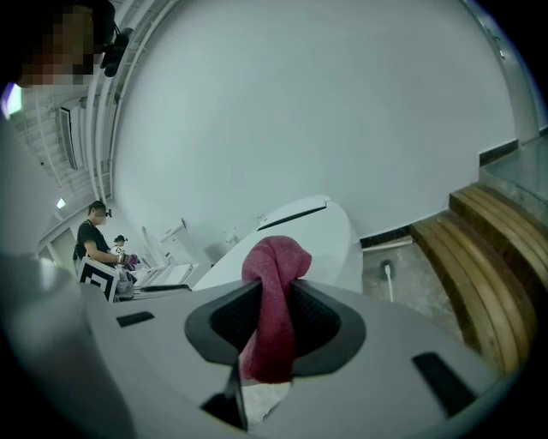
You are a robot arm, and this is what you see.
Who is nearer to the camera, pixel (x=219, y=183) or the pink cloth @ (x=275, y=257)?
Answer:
pink cloth @ (x=275, y=257)
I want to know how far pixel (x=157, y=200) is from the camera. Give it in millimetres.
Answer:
1260
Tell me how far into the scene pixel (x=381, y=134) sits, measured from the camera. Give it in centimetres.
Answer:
45
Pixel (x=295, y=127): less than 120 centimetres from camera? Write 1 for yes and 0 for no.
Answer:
1
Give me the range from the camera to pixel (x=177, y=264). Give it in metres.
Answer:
1.02
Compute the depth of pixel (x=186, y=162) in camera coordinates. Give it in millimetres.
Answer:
873
